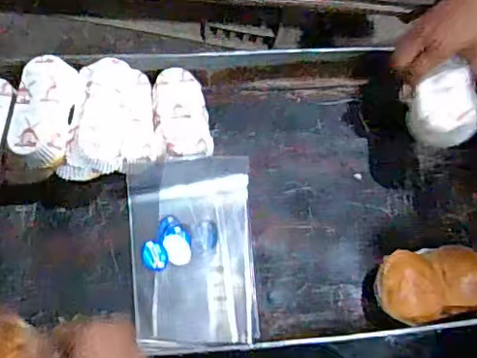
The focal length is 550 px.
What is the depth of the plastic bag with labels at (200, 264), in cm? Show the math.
Opposite edges: (187, 159), (198, 348)
Actual size ~ 23.0 cm
Size in pixels = sqrt((198 - 187)**2 + (348 - 159)**2) = 189 px
Depth = focal length * actual size / size in pixels = 550 * 23.0 / 189 = 66.9 cm
